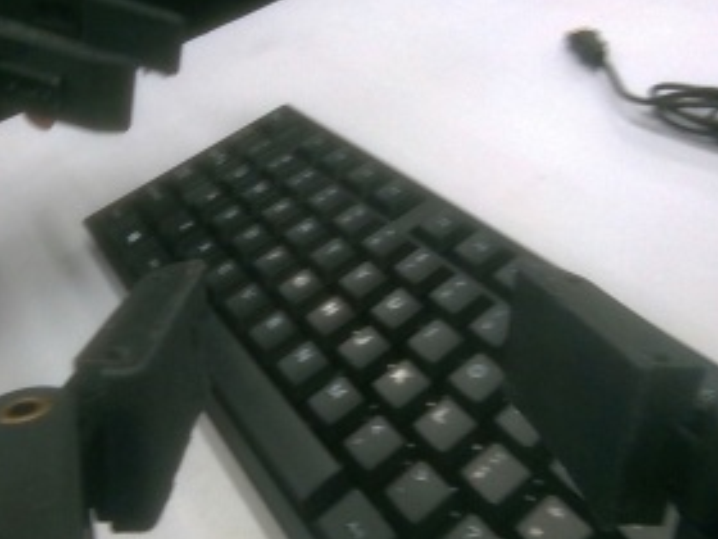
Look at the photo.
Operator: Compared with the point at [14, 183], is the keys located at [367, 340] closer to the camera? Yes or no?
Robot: Yes
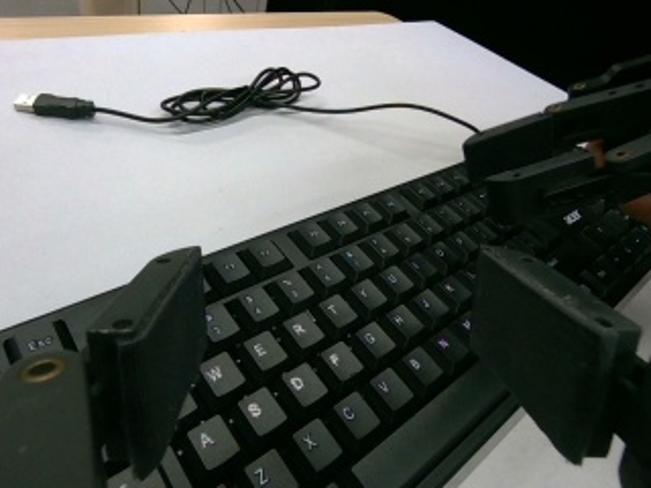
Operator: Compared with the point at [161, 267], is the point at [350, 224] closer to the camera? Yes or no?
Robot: No
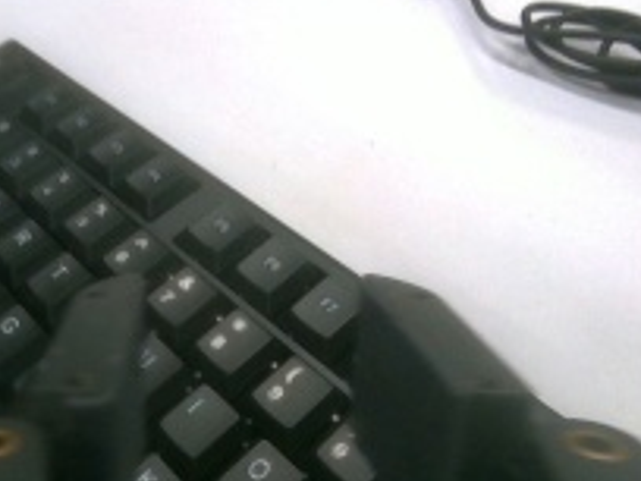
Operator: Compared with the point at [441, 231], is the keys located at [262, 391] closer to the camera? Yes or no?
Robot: Yes
